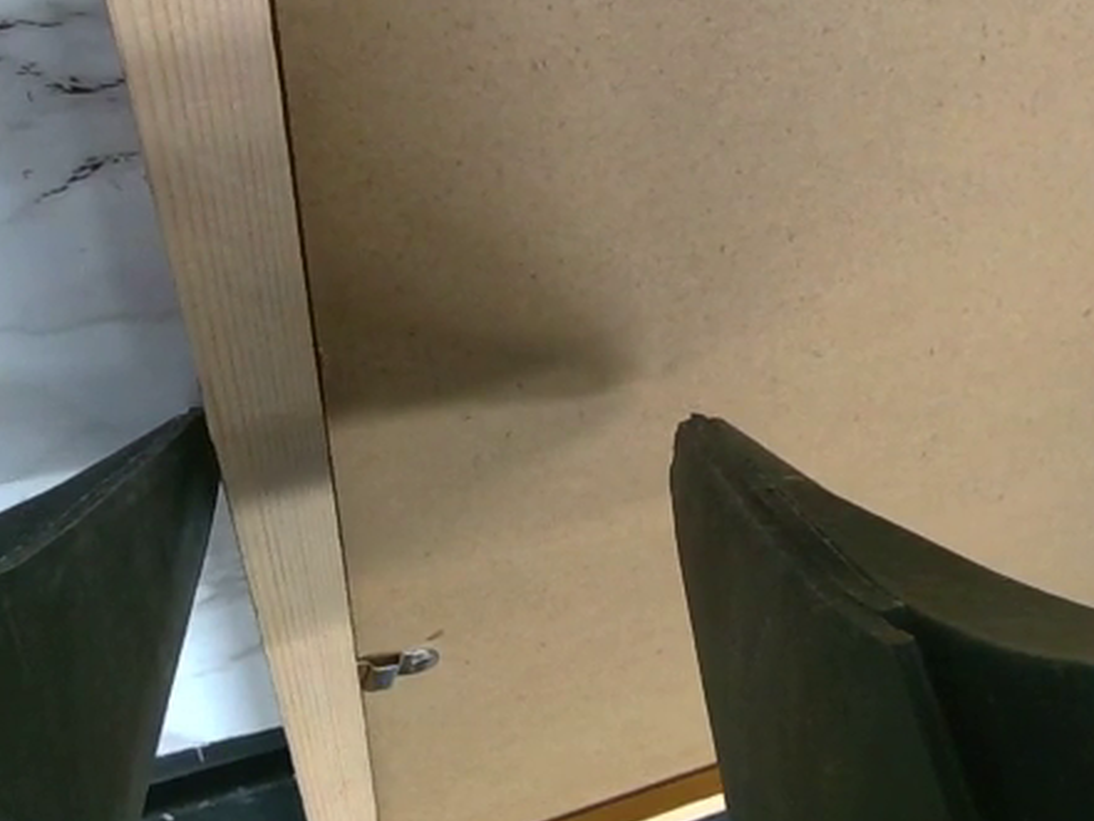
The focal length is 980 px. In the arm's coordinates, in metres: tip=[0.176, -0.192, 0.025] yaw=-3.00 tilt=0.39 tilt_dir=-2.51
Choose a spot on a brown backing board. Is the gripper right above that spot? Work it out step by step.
Brown backing board: pixel (792, 78)
Going straight down, the gripper lands at: (436, 408)
Error right in the picture ≈ 0.055 m
Error up in the picture ≈ 0.049 m
Picture right, in the arm's axes = (cos(yaw), sin(yaw)) = (cos(-3.00), sin(-3.00)) = (-0.990, -0.141)
Picture up, in the arm's axes = (-sin(yaw), cos(yaw)) = (0.141, -0.990)
Move = error right × picture right + error up × picture up = 0.055 × (-0.990, -0.141) + 0.049 × (0.141, -0.990) = (-0.048, -0.056) m
Target = tip + move = (0.176, -0.192) + (-0.048, -0.056) = (0.128, -0.248) m
Distance to move = √((-0.048)² + (-0.056)²) = 0.074 m
Lined up (within 0.02 m)? 0.074 ≥ 0.02, so no
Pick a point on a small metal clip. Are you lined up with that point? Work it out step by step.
Small metal clip: pixel (378, 668)
Going straight down, the gripper lands at: (436, 408)
Error right in the picture ≈ -0.015 m
Error up in the picture ≈ -0.068 m
Picture right, in the arm's axes = (cos(yaw), sin(yaw)) = (cos(-3.00), sin(-3.00)) = (-0.990, -0.141)
Picture up, in the arm's axes = (-sin(yaw), cos(yaw)) = (0.141, -0.990)
Move = error right × picture right + error up × picture up = -0.015 × (-0.990, -0.141) + (-0.068) × (0.141, -0.990) = (0.005, 0.069) m
Target = tip + move = (0.176, -0.192) + (0.005, 0.069) = (0.181, -0.123) m
Distance to move = √(0.005² + 0.069²) = 0.069 m
Lined up (within 0.02 m)? 0.069 ≥ 0.02, so no
